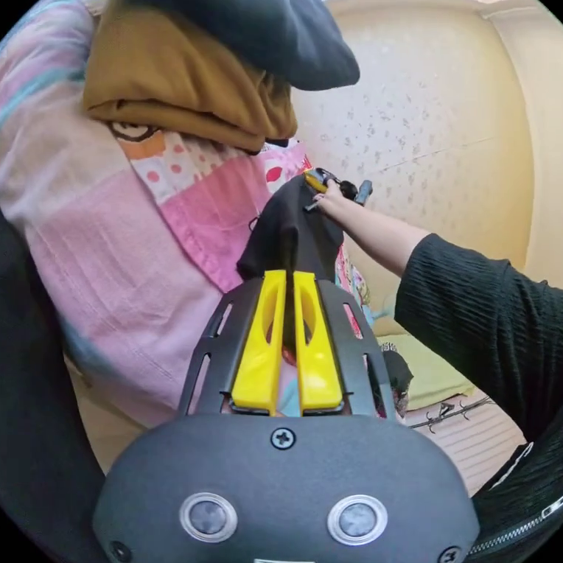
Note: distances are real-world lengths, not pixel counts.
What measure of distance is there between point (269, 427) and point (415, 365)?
3286 mm

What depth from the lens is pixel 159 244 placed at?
0.164 meters

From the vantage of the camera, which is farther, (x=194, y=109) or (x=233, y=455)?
(x=194, y=109)

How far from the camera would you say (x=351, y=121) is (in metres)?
1.430

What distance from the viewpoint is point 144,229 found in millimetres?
151

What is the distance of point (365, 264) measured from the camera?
2237 millimetres

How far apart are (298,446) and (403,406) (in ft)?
5.403

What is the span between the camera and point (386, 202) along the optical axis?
181.0cm

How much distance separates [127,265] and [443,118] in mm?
2454

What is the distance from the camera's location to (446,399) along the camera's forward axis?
206.4cm

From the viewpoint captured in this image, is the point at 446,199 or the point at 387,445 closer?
the point at 387,445

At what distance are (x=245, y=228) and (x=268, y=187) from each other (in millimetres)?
229

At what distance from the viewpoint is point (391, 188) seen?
1.722 metres

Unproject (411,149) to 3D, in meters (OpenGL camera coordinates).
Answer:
(1.189, 1.214, -1.475)

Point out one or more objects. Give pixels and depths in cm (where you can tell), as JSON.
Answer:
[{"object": "black sleeve", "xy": [511, 329]}, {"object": "bedspread", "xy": [121, 233], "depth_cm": 13.3}, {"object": "pants", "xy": [289, 233]}, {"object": "pale papered wall", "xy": [438, 138], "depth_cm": 134.3}]

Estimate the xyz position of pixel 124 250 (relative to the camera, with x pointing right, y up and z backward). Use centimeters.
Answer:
(-12.1, 2.3, -13.6)

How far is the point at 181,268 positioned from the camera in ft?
0.610
